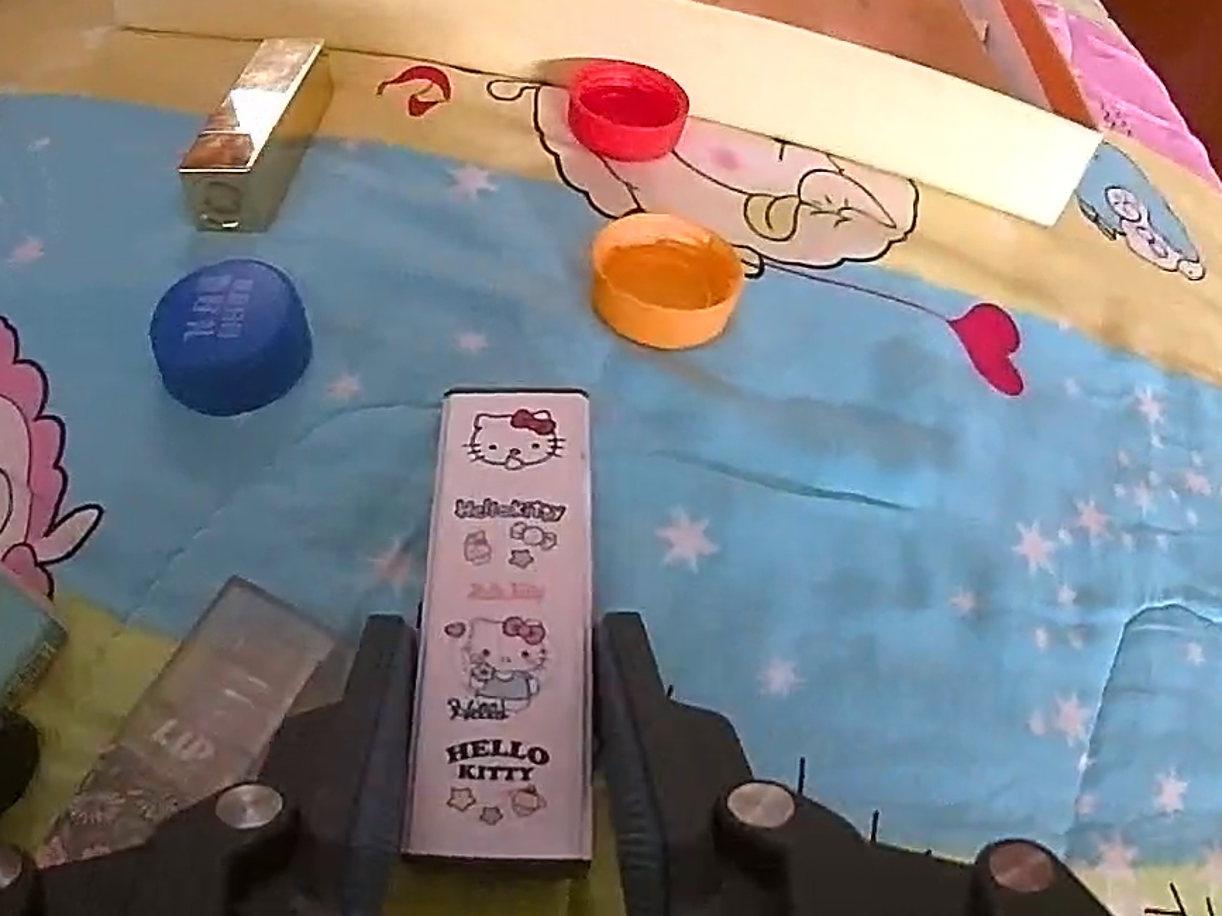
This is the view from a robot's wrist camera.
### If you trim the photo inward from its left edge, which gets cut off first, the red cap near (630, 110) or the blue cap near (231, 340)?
the blue cap

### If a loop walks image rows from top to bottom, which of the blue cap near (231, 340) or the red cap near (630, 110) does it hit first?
the red cap

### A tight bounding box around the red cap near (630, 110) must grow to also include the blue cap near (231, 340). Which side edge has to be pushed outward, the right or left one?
left

